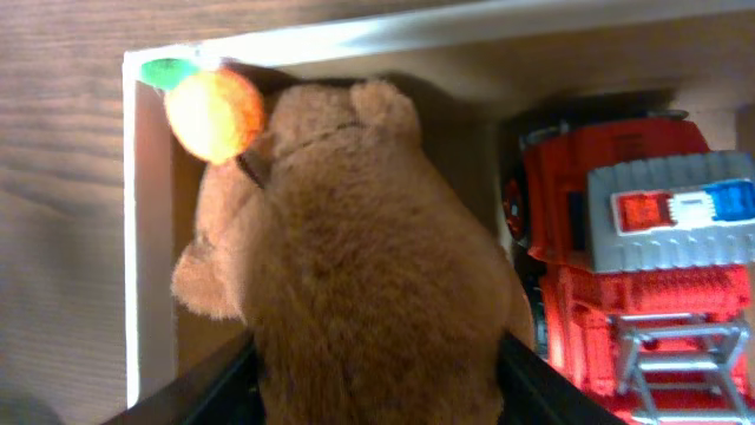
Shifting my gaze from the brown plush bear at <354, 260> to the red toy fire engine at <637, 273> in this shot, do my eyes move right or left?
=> Right
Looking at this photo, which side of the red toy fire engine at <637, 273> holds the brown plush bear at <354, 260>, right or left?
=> Left
